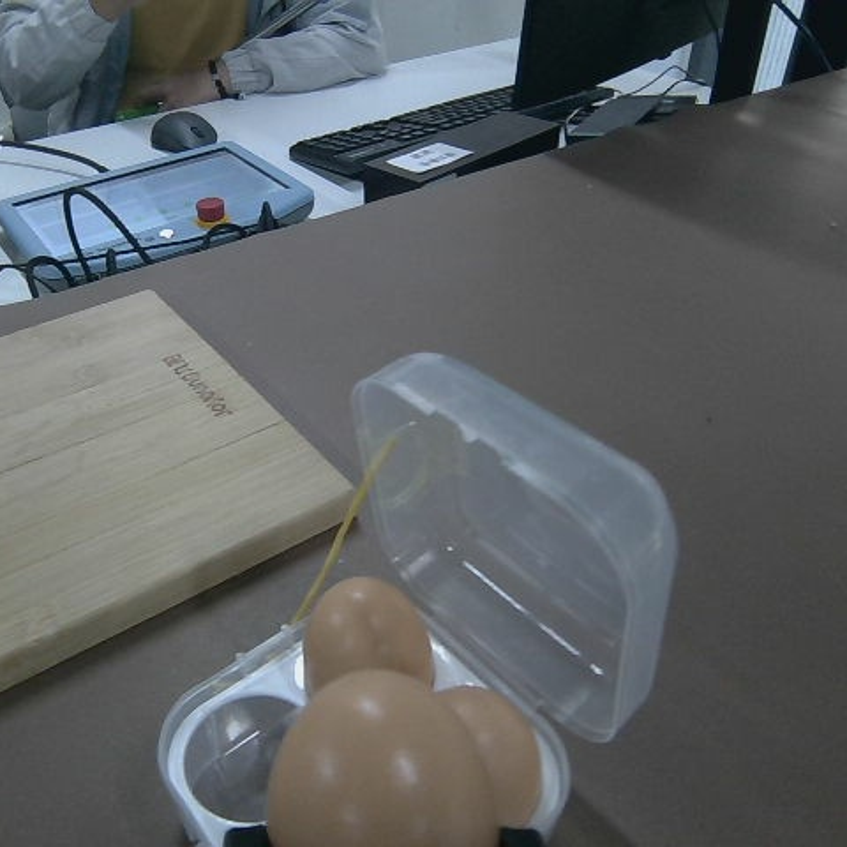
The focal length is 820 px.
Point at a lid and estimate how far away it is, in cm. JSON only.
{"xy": [530, 539], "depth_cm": 25.9}
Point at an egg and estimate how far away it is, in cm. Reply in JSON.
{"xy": [378, 766], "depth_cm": 14.3}
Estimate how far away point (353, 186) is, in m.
0.937
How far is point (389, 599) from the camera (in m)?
0.261
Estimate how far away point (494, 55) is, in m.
1.400
